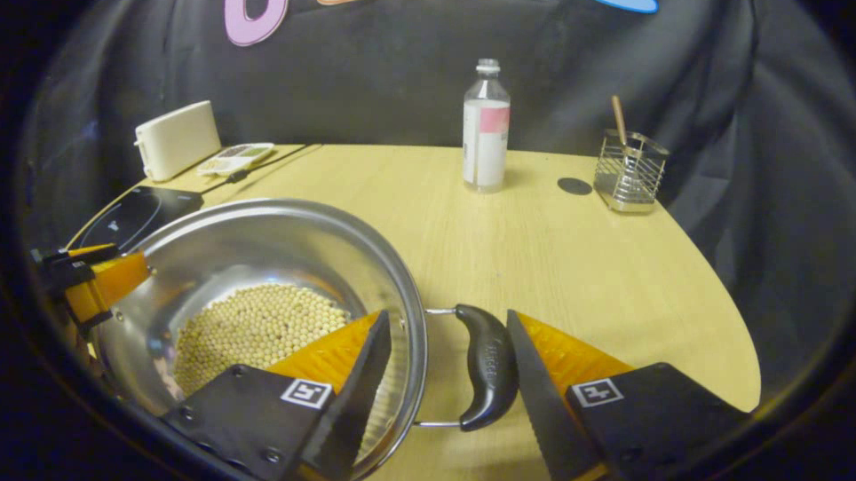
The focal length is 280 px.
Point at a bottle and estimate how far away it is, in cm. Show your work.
Pixel: (487, 98)
Opposite edges: (464, 124), (508, 126)
Size in the image = sqrt((508 - 464)^2 + (126 - 124)^2) = 44 px
Physical size: about 5.7 cm
Distance = focal length * physical size / size in the image = 280 * 5.7 / 44 = 36.3 cm
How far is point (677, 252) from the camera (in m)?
0.259
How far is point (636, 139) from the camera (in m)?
0.350
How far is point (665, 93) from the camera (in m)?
0.394
